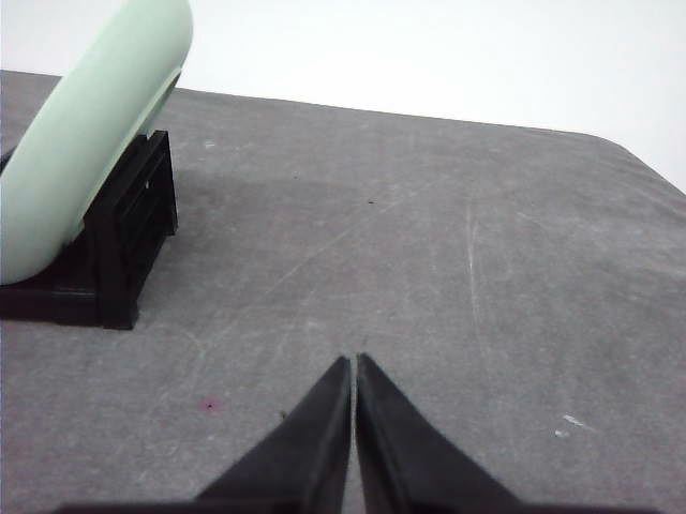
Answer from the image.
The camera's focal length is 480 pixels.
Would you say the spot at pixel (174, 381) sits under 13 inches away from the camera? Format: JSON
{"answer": true}
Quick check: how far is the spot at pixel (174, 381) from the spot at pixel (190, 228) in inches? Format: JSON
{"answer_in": 6.1}
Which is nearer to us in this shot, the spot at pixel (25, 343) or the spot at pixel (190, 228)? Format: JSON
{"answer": "spot at pixel (25, 343)"}
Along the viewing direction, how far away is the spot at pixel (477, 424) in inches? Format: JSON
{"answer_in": 10.1}
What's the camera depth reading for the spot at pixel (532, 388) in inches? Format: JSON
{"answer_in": 11.1}
